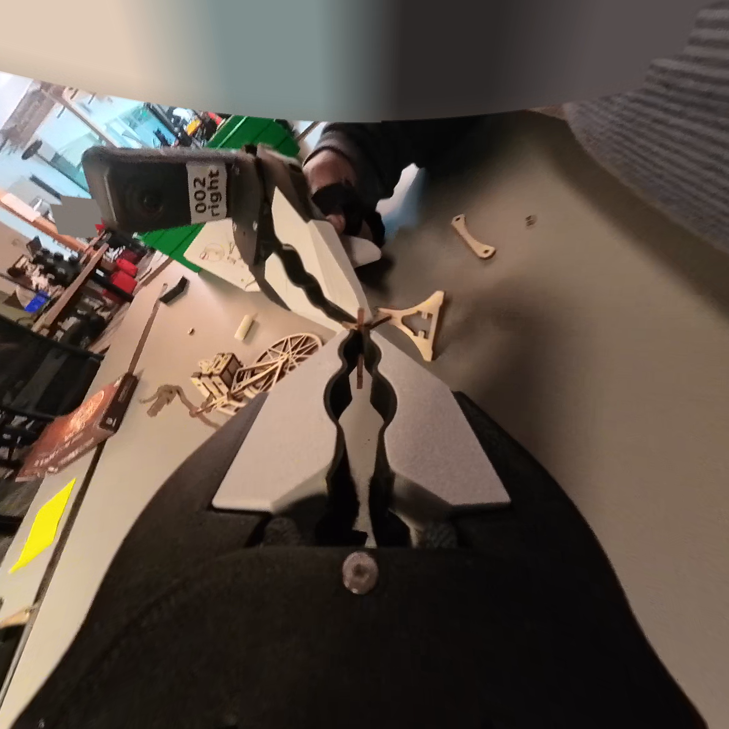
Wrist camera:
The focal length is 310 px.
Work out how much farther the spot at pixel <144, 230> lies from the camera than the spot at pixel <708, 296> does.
About 3.0 inches

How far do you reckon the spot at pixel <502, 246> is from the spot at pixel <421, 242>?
About 2.7 inches

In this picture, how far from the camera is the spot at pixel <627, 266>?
About 5.6 inches

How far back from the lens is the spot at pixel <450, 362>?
About 6.7 inches

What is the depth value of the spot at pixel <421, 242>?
About 9.5 inches

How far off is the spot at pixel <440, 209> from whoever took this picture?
About 9.7 inches

